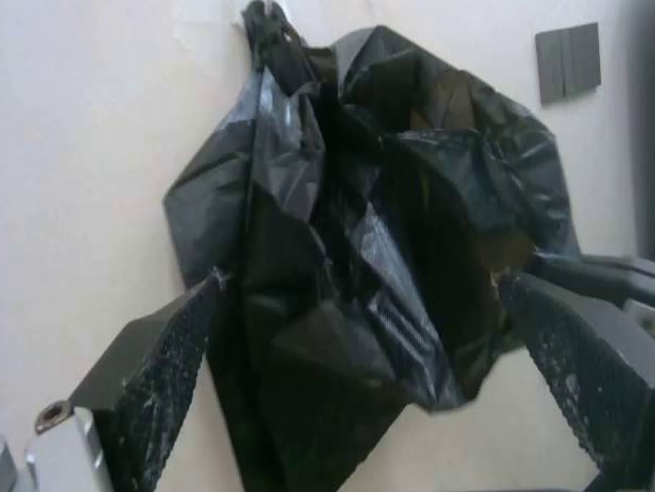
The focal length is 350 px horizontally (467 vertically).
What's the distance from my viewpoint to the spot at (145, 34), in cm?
28.0 centimetres

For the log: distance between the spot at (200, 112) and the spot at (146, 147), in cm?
4.9 centimetres

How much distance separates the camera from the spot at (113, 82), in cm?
27.9 centimetres

